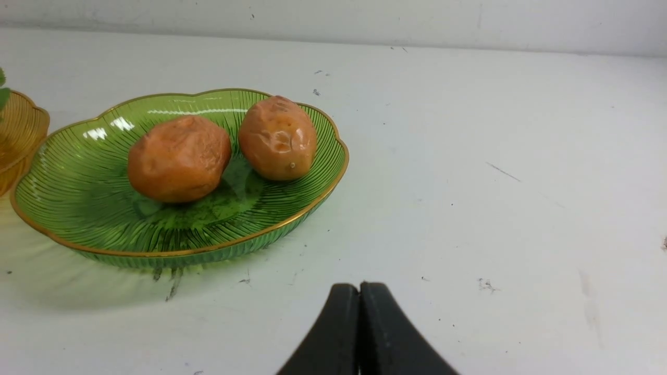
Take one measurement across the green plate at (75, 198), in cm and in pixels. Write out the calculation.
Actual size ~ 23.2 cm
Edges: (11, 193), (346, 166)
Size in pixels = sqrt((346 - 11)**2 + (193 - 166)**2) = 336 px
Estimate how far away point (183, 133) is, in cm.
34.7
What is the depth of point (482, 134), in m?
0.499
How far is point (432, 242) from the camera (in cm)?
35.4
